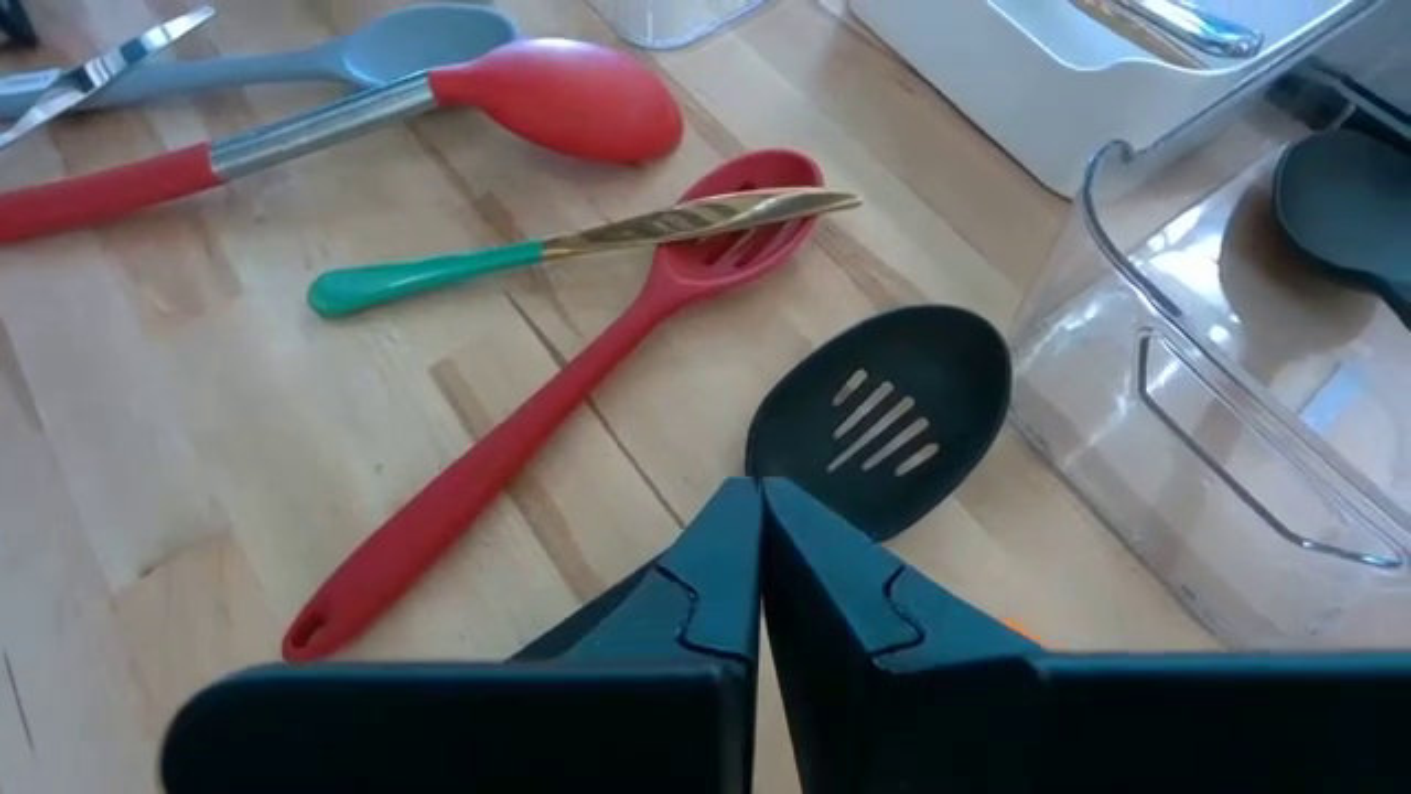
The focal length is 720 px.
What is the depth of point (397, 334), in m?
0.294
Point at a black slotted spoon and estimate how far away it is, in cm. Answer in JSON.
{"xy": [878, 422], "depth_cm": 27.0}
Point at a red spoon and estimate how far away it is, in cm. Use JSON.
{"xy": [697, 267], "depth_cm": 29.2}
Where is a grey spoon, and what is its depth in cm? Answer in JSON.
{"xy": [437, 34], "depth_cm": 34.4}
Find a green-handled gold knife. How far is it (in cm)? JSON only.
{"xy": [349, 290], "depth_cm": 29.3}
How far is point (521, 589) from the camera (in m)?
0.250
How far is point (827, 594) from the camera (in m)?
0.072
